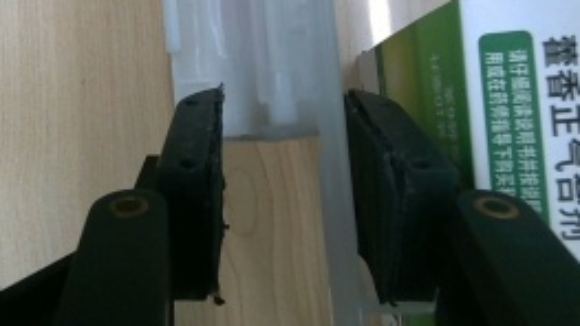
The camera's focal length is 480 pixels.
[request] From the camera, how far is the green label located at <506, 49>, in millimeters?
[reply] 79 millimeters.
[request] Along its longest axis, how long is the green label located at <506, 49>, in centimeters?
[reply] 2.7 centimeters.
